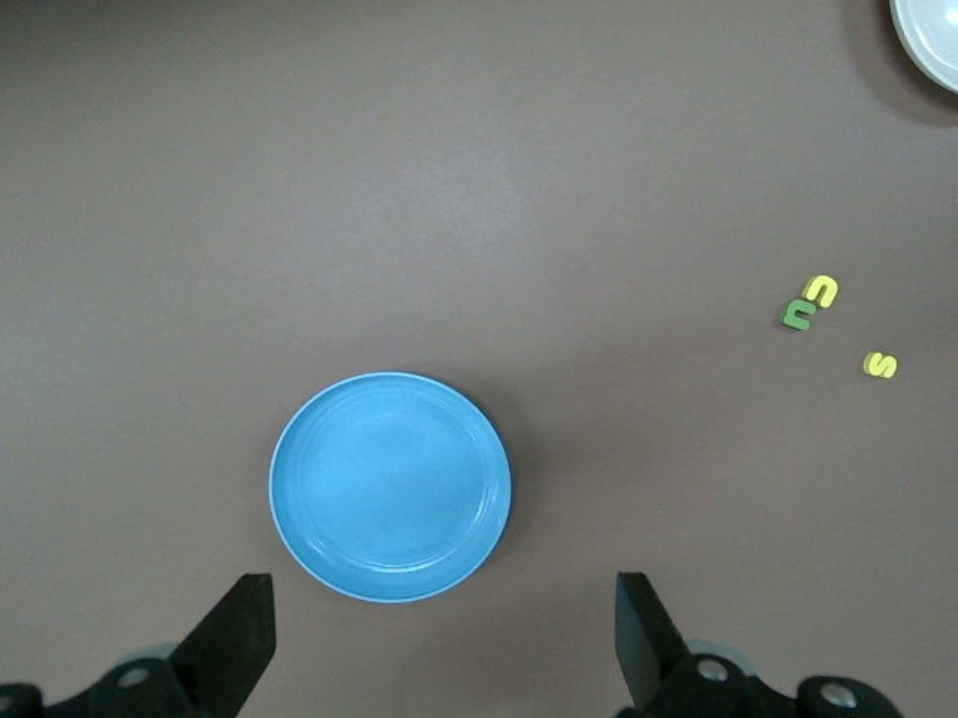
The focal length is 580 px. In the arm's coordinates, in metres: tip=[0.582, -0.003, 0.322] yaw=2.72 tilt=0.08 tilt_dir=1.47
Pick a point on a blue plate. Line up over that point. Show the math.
Blue plate: at (391, 486)
Spot straight below the gripper: (462, 377)
Offset right in the image: about -0.062 m
Offset up in the image: about -0.090 m
Image right, in the arm's axes = (cos(yaw), sin(yaw)) = (cos(2.72), sin(2.72)) = (-0.912, 0.409)
Image up, in the arm's axes = (-sin(yaw), cos(yaw)) = (-0.409, -0.912)
Move = offset right * image right + offset up * image up = -0.062 * (-0.912, 0.409) + (-0.090) * (-0.409, -0.912) = (0.093, 0.057) m
Goal = tip + move = (0.582, -0.003) + (0.093, 0.057) = (0.675, 0.054) m
Distance to move = sqrt(0.093^2 + 0.057^2) = 0.109 m
Lined up already (within 0.02 m)? 0.109 >= 0.02, so no
